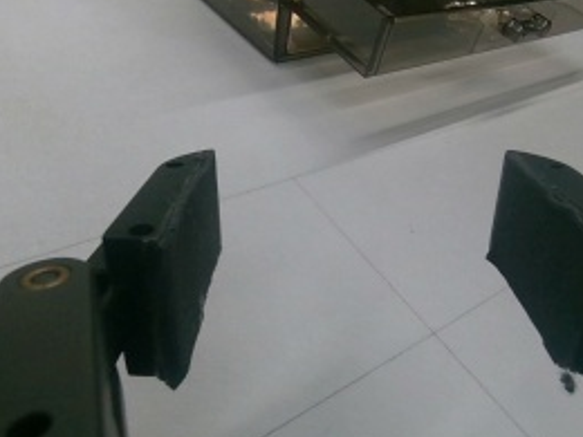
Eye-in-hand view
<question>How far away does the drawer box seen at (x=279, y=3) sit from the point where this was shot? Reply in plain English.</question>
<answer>Estimated at 0.267 m.</answer>
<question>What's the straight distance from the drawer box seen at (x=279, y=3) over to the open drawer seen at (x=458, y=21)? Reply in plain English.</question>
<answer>Around 0.096 m.</answer>
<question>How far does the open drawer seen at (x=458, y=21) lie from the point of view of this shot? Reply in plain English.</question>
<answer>0.238 m or so.</answer>
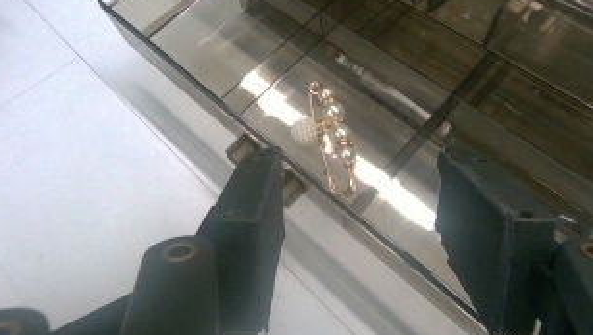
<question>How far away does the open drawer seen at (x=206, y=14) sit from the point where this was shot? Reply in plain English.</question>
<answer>Estimated at 0.268 m.</answer>
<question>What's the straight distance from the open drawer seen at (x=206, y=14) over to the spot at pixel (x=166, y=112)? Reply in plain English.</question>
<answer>Around 0.077 m.</answer>
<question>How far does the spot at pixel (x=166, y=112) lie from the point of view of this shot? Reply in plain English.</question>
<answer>0.235 m or so.</answer>
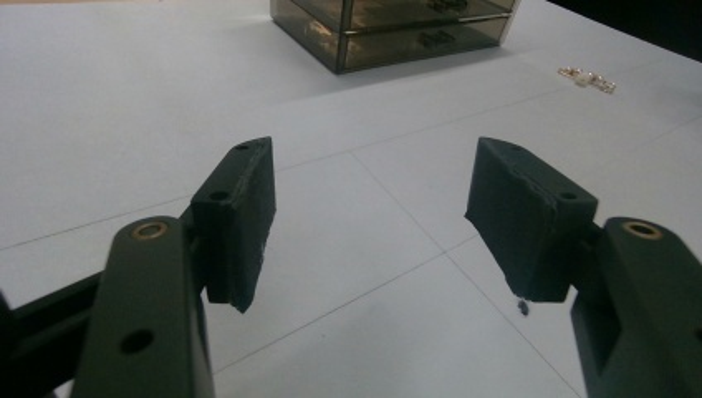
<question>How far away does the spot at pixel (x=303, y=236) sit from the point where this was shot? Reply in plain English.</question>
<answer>Estimated at 0.180 m.</answer>
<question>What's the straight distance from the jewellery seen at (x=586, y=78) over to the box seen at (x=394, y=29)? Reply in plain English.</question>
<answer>Around 0.221 m.</answer>
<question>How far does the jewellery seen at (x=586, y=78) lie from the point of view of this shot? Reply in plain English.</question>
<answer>0.375 m or so.</answer>
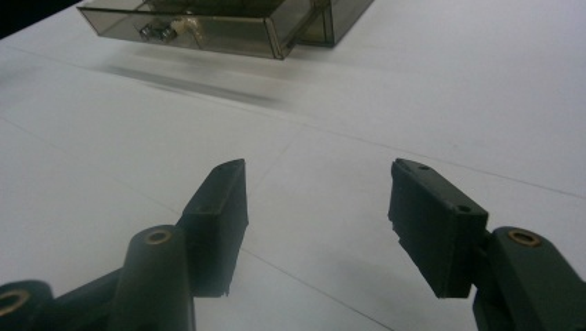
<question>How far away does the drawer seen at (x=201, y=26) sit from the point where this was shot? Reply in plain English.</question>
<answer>Estimated at 0.219 m.</answer>
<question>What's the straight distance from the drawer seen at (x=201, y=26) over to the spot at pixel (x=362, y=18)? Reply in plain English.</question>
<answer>Around 0.161 m.</answer>
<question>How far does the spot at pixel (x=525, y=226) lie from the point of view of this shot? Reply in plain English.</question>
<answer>0.131 m or so.</answer>
